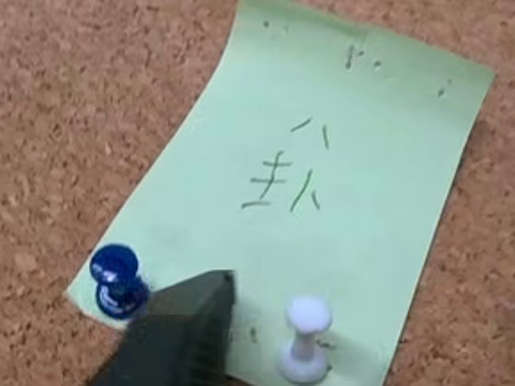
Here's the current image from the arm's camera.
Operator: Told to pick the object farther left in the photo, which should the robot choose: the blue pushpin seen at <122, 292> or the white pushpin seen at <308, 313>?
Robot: the blue pushpin
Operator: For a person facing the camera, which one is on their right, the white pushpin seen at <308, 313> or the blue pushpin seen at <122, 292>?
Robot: the blue pushpin
